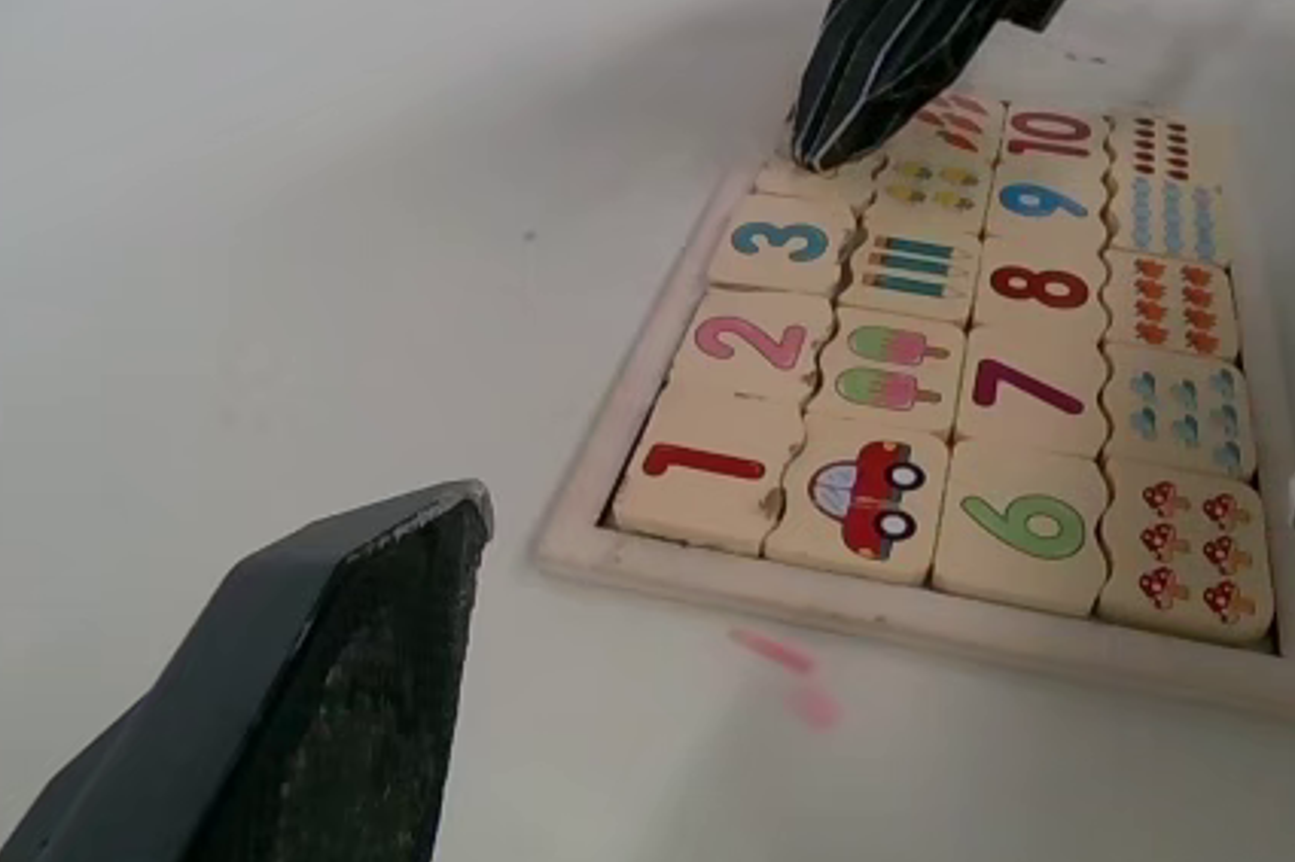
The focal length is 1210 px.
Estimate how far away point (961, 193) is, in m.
0.29
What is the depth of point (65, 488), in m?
0.21
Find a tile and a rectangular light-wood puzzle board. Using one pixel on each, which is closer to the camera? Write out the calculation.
Tile: pixel (1022, 507), depth ≈ 21.1 cm
Rectangular light-wood puzzle board: pixel (949, 394), depth ≈ 23.4 cm
Comparison: 21.1 < 23.4
Answer: tile
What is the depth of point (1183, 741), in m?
0.18
